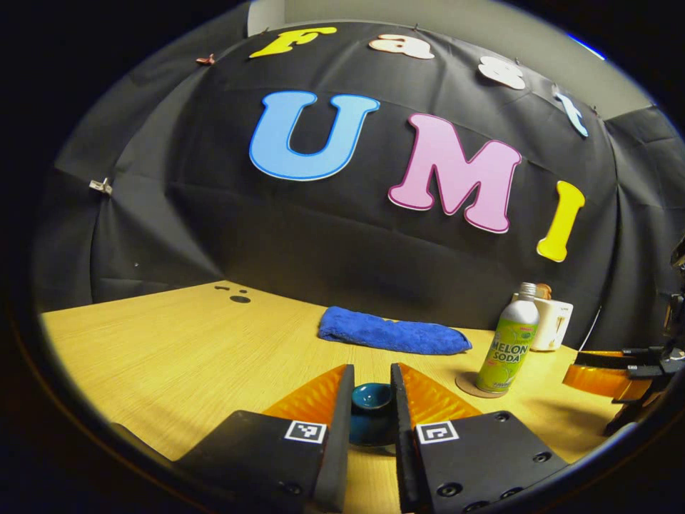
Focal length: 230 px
| the surface at (302, 324) z distance from camera | 46.1 cm. |
| depth diff the surface at (417, 152) - the surface at (324, 365) | 23.3 cm. |
| the surface at (417, 152) to the surface at (509, 228) straight line | 35.2 cm. |
| relative depth the surface at (218, 227) wrt the surface at (509, 228) | 8.1 cm. |
| farther of the surface at (407, 402) and the surface at (409, 279) | The surface at (409, 279). |
